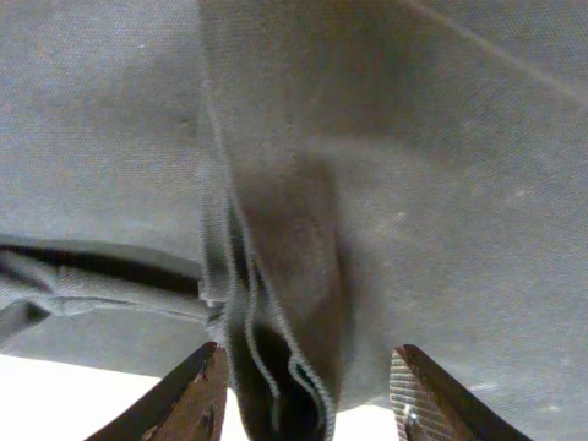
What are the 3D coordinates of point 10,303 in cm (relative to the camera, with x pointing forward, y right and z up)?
(16.8, -11.8, -3.4)

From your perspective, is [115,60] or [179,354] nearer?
[115,60]

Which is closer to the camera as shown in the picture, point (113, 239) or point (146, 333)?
point (113, 239)

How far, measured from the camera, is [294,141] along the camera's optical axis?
0.120 meters

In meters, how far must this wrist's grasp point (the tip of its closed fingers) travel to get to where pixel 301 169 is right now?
0.059

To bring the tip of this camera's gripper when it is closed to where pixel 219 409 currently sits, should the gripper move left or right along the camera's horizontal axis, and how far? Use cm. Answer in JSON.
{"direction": "left", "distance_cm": 2.0}

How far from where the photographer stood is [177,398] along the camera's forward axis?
66mm

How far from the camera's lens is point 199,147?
0.128 meters

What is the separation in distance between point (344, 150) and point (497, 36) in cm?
5.1

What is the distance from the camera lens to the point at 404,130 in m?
0.119

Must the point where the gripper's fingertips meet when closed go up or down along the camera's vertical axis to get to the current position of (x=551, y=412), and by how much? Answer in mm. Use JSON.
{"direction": "down", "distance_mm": 51}

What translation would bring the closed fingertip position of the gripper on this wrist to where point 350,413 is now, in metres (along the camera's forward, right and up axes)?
(0.100, 0.025, -0.061)

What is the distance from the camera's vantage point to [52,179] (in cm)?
14.0

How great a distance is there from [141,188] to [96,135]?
2.2 centimetres

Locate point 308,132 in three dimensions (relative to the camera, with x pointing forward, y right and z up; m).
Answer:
(0.119, 0.004, 0.026)

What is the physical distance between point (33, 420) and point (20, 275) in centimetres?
13.8

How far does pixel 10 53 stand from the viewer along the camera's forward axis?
0.118 meters

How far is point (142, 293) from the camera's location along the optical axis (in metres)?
0.164

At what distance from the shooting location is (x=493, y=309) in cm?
14.9

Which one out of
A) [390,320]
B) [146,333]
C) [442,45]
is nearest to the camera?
[442,45]

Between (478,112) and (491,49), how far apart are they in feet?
0.057

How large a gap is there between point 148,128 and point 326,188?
59 millimetres

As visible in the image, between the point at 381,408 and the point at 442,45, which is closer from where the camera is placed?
the point at 442,45

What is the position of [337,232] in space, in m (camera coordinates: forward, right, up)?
(0.138, 0.015, -0.004)

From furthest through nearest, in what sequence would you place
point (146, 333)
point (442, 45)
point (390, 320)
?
point (146, 333)
point (390, 320)
point (442, 45)

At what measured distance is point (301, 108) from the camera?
0.379ft
